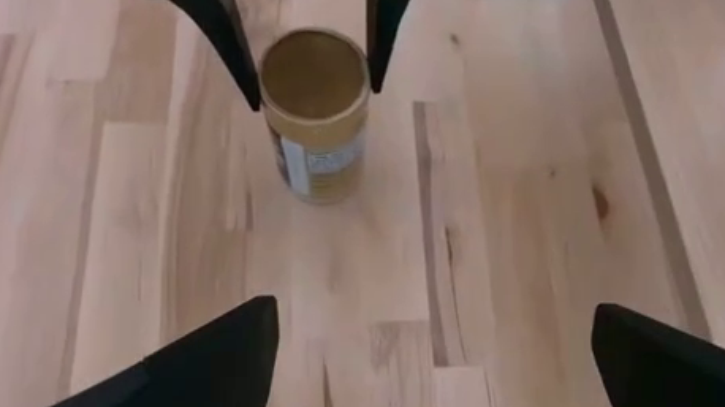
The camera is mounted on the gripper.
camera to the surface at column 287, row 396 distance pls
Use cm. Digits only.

31.4

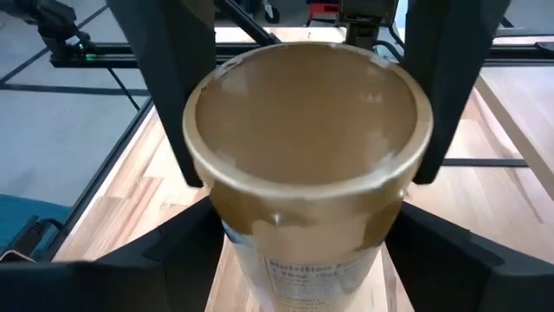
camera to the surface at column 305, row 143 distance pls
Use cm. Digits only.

6.4

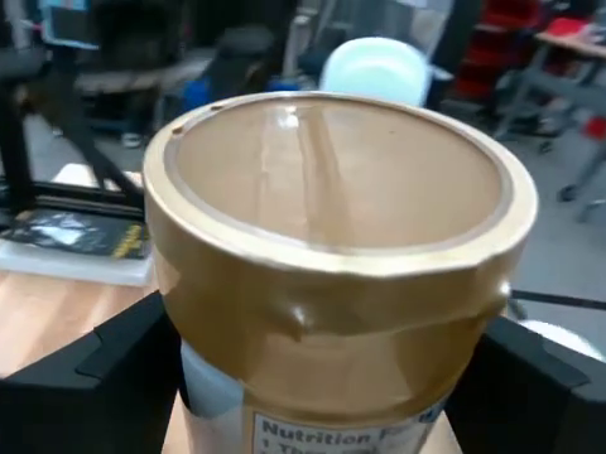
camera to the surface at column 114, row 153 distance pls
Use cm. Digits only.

239.7

